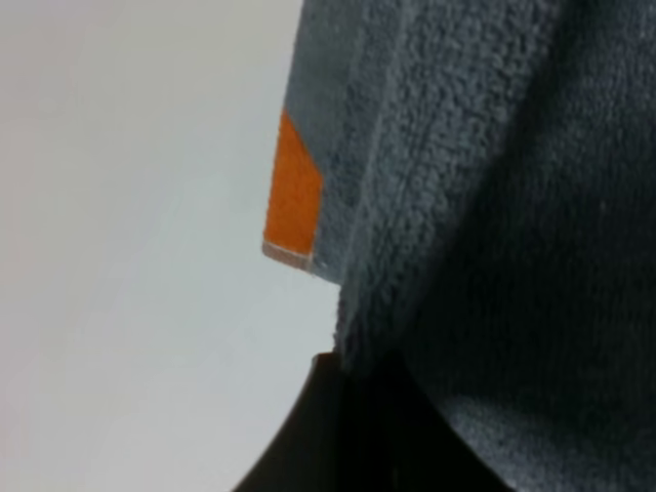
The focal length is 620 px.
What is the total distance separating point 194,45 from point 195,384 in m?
0.126

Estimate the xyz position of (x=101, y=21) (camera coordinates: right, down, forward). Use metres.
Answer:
(-0.080, -0.079, 0.223)

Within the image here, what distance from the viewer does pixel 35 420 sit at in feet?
0.936

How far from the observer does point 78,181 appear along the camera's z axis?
24.4 cm

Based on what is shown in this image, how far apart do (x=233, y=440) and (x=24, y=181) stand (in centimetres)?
13.4

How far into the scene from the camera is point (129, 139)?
0.755ft

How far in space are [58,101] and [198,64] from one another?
0.065 metres

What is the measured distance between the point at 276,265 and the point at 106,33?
0.103 meters

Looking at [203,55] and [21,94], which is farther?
[21,94]

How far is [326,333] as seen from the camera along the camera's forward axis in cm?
21.6

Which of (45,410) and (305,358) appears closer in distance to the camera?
(305,358)

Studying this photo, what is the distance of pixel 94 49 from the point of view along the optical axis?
8.95 inches

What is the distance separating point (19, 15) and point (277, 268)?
0.457 ft

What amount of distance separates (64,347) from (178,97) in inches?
4.84

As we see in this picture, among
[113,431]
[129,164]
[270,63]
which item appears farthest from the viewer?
[113,431]

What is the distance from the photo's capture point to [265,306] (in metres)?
0.223

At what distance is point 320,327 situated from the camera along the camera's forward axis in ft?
0.708

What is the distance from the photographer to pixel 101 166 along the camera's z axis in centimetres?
23.8

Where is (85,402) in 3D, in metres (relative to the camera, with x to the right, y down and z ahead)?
(-0.103, 0.068, 0.270)

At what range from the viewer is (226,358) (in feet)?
0.770

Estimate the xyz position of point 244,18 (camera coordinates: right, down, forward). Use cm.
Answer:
(-2.6, -7.2, 20.2)

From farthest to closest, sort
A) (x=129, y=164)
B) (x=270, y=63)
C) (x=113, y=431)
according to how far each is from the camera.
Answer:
(x=113, y=431)
(x=129, y=164)
(x=270, y=63)

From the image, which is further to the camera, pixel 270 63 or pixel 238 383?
pixel 238 383
